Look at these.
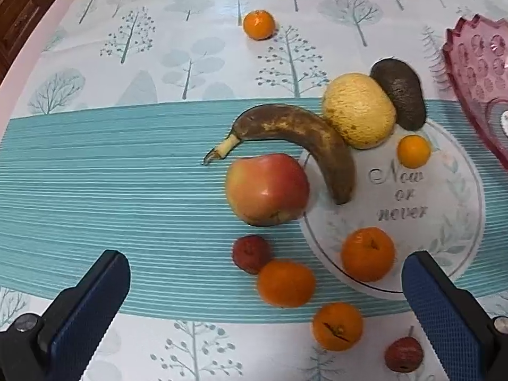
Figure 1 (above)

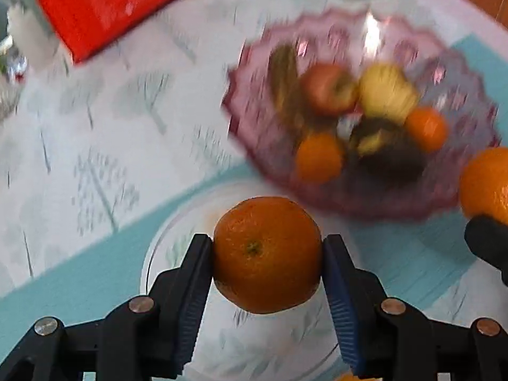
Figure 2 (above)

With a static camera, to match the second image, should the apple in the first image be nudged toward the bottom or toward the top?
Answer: Toward the top.
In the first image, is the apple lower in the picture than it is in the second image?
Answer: Yes.
